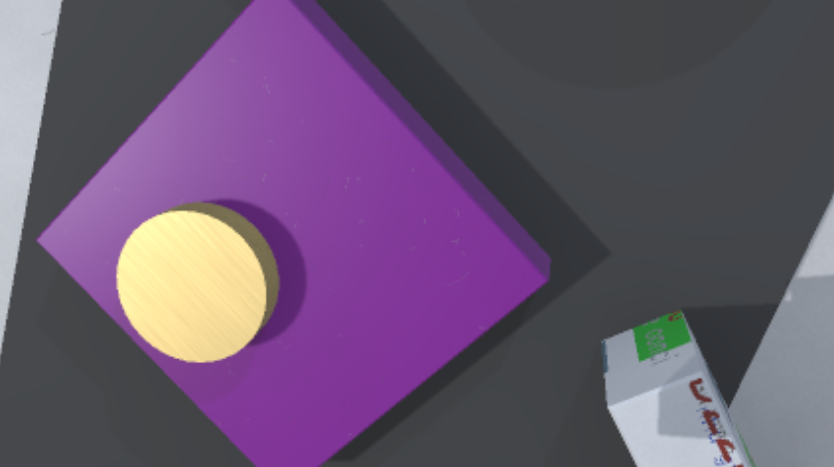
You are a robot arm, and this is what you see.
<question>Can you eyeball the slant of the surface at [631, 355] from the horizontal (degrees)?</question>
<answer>90</answer>
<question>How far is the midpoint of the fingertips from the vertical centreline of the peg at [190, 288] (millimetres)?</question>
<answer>93</answer>
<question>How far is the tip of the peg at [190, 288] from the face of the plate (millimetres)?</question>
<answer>11</answer>
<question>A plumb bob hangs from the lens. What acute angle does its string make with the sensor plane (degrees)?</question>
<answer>73</answer>
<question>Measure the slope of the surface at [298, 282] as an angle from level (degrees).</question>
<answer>0</answer>
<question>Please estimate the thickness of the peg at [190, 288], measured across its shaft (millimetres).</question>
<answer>41</answer>
